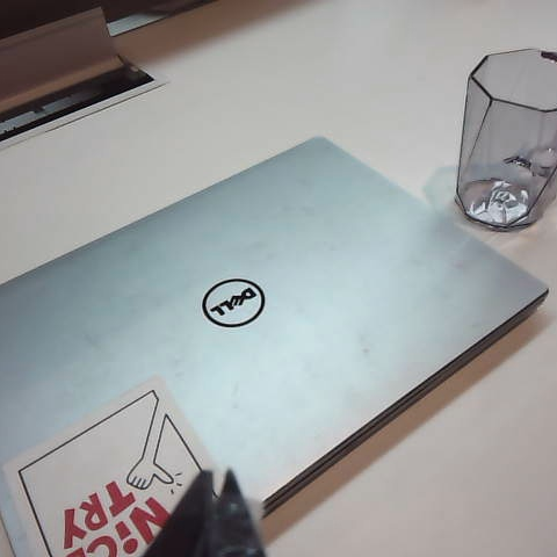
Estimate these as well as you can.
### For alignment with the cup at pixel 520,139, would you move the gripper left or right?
Right

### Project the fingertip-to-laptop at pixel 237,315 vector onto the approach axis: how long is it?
~21.1 cm

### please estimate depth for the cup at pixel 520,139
~33.0 cm

